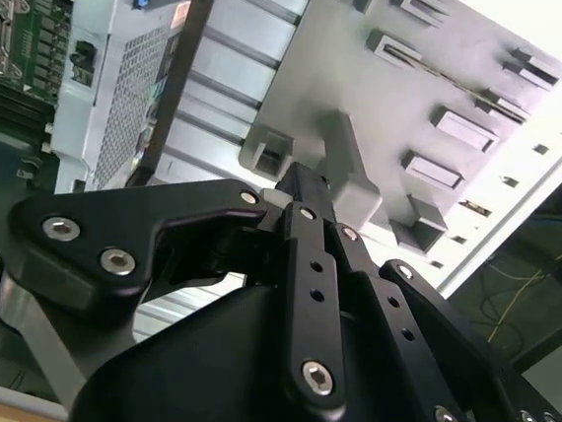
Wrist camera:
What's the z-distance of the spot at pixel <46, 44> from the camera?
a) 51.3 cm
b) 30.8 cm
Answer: b
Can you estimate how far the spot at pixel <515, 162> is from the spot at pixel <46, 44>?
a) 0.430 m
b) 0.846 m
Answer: a
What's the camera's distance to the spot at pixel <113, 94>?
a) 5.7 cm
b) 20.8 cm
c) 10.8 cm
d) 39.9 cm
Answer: b
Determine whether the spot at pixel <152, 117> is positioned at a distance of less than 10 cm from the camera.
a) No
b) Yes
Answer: a
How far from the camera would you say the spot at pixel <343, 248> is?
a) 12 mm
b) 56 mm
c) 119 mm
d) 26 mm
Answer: c
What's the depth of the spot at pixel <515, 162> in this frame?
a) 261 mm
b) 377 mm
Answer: b
